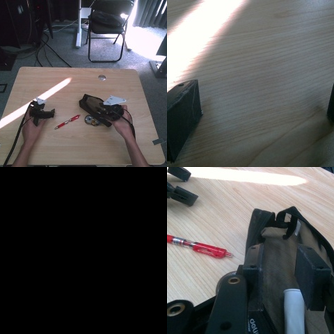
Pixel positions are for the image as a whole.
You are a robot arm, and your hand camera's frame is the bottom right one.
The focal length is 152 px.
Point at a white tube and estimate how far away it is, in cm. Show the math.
Location: (293, 310)
Endpoints: (284, 311), (304, 311)
Apparent size = 304 - 284 = 20 px
Physical size: about 2.4 cm
Distance from the camera = focal length * physical size / apparent size = 152 * 2.4 / 20 = 18.2 cm
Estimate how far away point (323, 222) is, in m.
0.289
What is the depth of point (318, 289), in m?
0.077
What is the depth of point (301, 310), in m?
0.179
